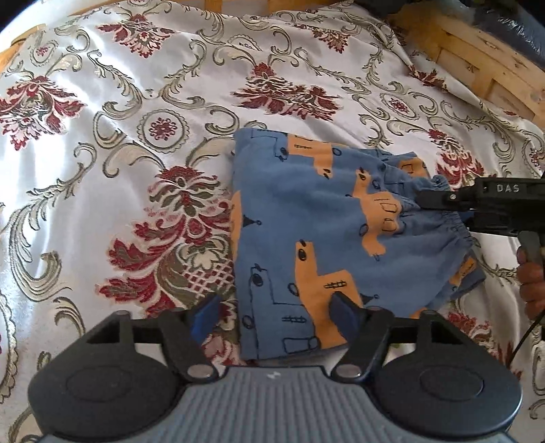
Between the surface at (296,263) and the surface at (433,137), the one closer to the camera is the surface at (296,263).
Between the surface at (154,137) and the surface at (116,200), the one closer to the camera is the surface at (116,200).
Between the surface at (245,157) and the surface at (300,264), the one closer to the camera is the surface at (300,264).
